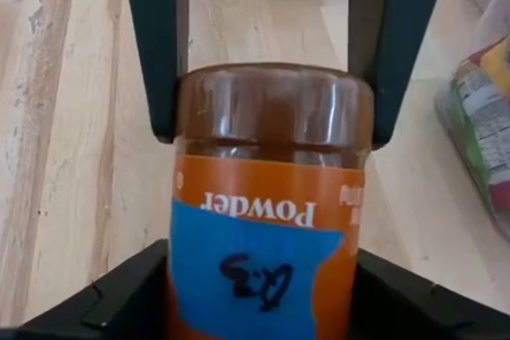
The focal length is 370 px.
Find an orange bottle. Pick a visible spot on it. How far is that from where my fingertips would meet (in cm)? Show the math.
Where the fingertips would meet: pixel (247, 252), depth ≈ 10.9 cm
Orange bottle: pixel (273, 133), depth ≈ 6.6 cm
Ahead = object depth - fingertip depth = 6.6 - 10.9 = -4.3 cm
Right of the fingertips ≈ 0.1 cm
Down from the fingertips ≈ -2.8 cm
Total distance = sqrt(ahead^2 + right^2 + down^2) = sqrt((-4.3)^2 + 0.1^2 + (-2.8)^2) = 5.1 cm
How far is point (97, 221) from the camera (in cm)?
24.5
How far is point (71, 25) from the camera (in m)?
0.338
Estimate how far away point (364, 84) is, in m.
0.073
